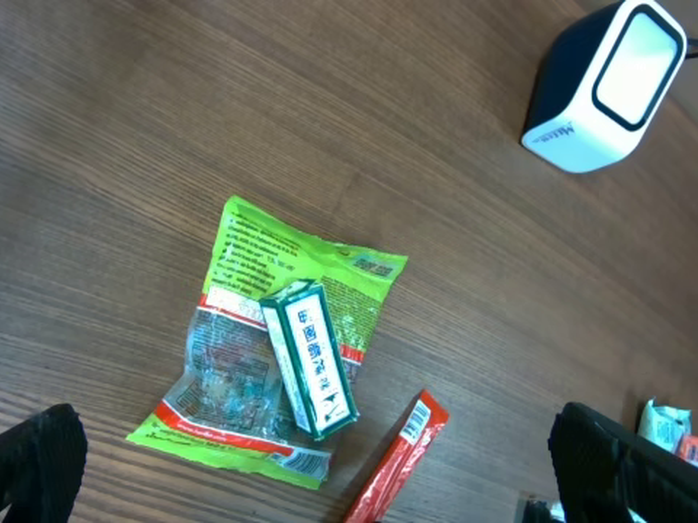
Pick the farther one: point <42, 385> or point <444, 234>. Point <444, 234>.
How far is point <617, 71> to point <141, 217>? 15.0 inches.
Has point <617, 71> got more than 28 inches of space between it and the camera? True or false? False.
